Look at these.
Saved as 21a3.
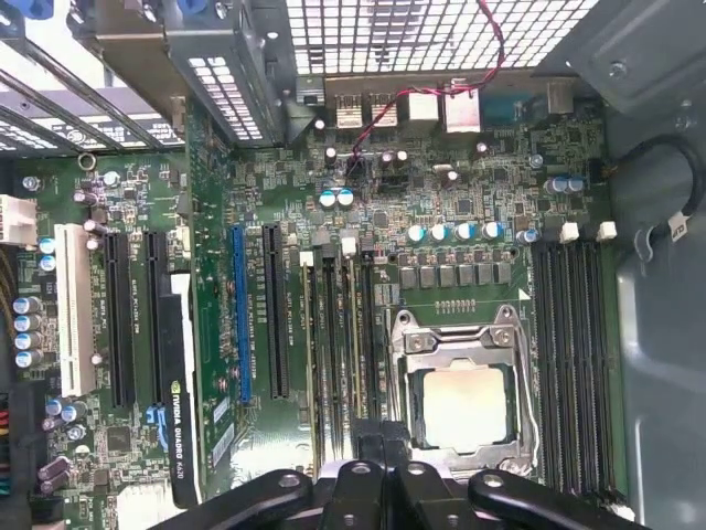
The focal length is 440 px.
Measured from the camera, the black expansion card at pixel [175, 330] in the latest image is sixteen centimetres away.
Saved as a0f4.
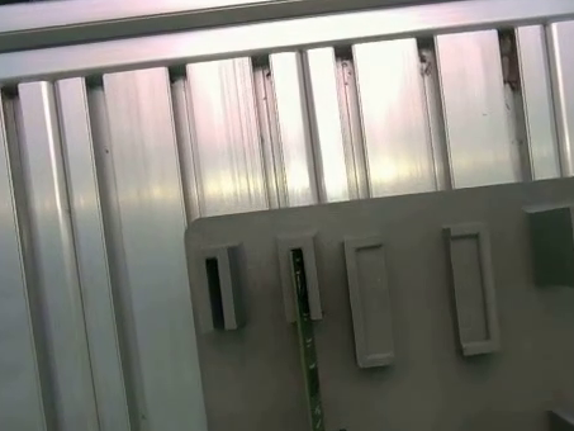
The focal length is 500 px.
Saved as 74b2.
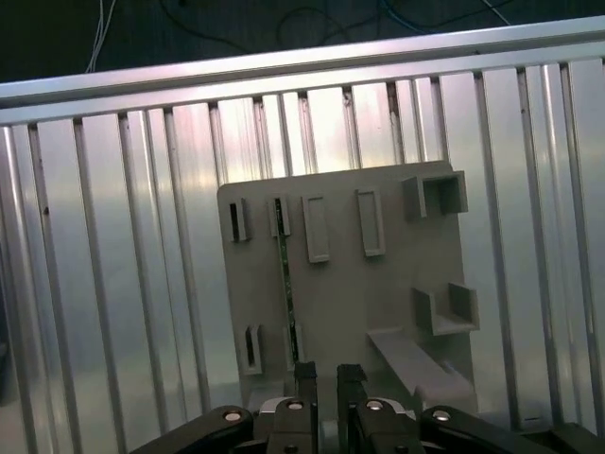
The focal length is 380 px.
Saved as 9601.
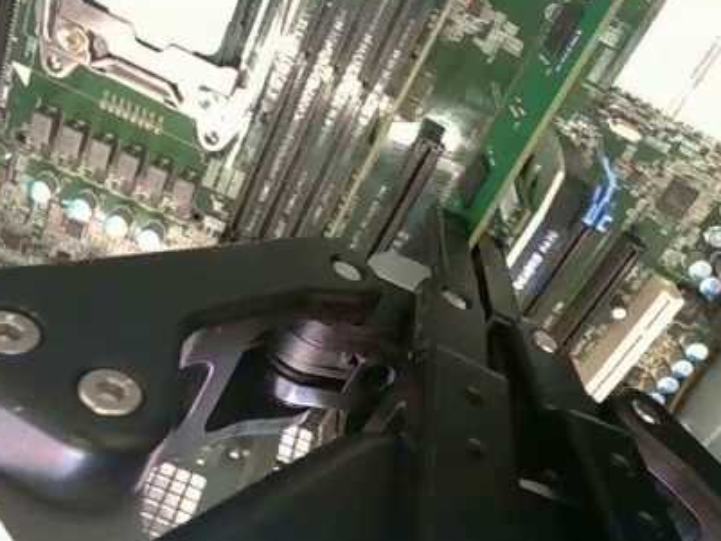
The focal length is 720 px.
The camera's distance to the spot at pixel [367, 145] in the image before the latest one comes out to thirty-three centimetres.
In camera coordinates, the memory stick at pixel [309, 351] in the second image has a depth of twenty-two centimetres.
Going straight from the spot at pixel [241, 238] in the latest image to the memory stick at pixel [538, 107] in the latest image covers fourteen centimetres.
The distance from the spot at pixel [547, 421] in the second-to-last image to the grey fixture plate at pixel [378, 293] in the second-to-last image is twenty centimetres.
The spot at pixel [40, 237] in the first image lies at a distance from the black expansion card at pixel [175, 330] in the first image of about twelve centimetres.
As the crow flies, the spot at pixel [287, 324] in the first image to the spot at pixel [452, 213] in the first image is eleven centimetres.
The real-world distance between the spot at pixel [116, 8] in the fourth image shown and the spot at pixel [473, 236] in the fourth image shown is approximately fourteen centimetres.
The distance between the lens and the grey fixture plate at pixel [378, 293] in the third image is thirty-three centimetres.
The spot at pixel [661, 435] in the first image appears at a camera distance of twenty-two centimetres.
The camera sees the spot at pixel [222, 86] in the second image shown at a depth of twenty-five centimetres.
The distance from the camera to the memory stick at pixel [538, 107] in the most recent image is sixteen centimetres.
